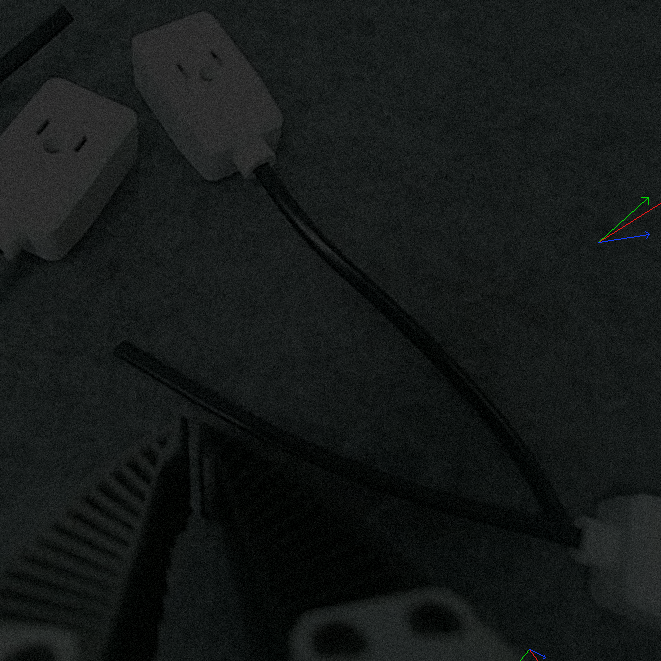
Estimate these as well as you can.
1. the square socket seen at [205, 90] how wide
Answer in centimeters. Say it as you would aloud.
Three centimetres
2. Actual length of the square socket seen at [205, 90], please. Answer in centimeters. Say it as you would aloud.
Five centimetres
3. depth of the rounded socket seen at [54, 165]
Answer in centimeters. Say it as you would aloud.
Seventeen centimetres
